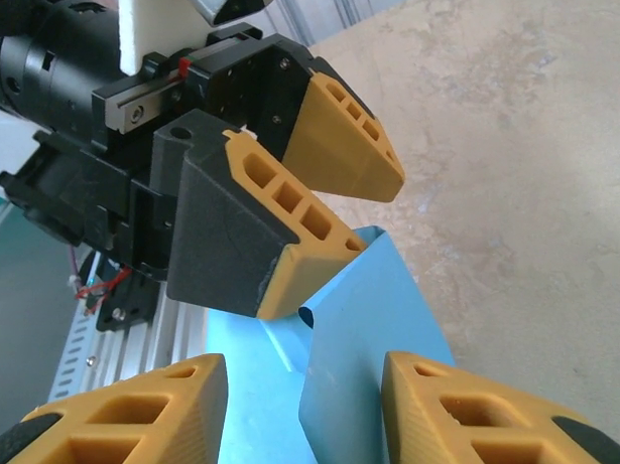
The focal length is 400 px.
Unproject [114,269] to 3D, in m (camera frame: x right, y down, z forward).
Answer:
(-0.218, 0.041, 0.437)

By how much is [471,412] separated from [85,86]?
0.486 ft

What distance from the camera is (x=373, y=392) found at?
9.6 centimetres

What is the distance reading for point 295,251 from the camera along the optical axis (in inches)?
4.16

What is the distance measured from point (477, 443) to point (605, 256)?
0.248m

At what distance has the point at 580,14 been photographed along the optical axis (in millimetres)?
371

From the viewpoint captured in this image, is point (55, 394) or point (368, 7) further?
point (368, 7)

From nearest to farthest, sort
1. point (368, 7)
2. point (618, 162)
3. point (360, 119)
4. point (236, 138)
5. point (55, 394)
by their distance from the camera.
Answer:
1. point (236, 138)
2. point (360, 119)
3. point (618, 162)
4. point (55, 394)
5. point (368, 7)

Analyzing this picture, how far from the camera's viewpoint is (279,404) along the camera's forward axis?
11.5cm

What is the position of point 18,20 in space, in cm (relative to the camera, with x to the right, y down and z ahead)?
(-10.0, -7.3, 13.3)

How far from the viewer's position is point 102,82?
5.21 inches

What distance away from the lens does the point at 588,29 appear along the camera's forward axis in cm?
35.6

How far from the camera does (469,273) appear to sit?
27.9 cm

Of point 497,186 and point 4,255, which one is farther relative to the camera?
point 4,255

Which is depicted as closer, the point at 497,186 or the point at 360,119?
the point at 360,119

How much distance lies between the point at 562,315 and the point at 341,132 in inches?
7.04

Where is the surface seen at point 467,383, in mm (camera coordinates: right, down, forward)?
(30, 29, 75)

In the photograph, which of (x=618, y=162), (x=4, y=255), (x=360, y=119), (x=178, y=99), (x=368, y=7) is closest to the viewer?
(x=178, y=99)

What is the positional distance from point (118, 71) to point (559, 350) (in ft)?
0.861

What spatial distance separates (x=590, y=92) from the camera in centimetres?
31.9

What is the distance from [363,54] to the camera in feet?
1.594

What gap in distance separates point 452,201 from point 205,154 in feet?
0.836

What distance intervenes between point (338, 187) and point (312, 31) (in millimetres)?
472
